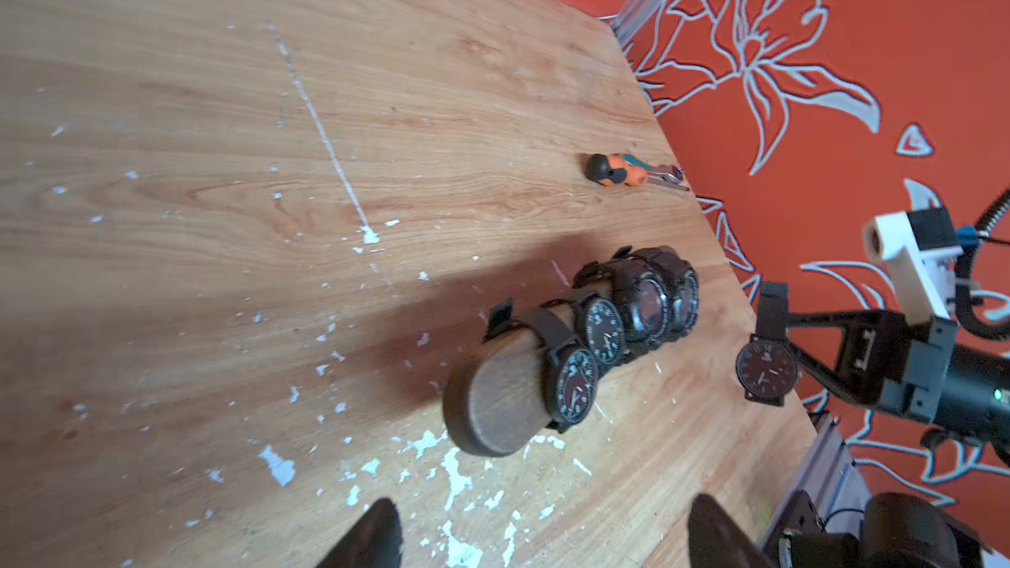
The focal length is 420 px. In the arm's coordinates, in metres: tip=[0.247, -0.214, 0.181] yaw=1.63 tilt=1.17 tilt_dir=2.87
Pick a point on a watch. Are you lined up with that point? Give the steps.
Watch: pixel (767, 371)
Spot straight below the gripper: (337, 551)
Error right in the picture ≈ 0.259 m
Error up in the picture ≈ 0.112 m
Picture right, in the arm's axes = (cos(yaw), sin(yaw)) = (cos(1.63), sin(1.63)) = (-0.059, 0.998)
Picture up, in the arm's axes = (-sin(yaw), cos(yaw)) = (-0.998, -0.059)
Move = error right × picture right + error up × picture up = 0.259 × (-0.059, 0.998) + 0.112 × (-0.998, -0.059) = (-0.127, 0.252) m
New position = tip + move = (0.247, -0.214) + (-0.127, 0.252) = (0.120, 0.038) m
Distance to move = √((-0.127)² + 0.252²) = 0.282 m
Lined up (within 0.02 m)? 0.282 ≥ 0.02, so no
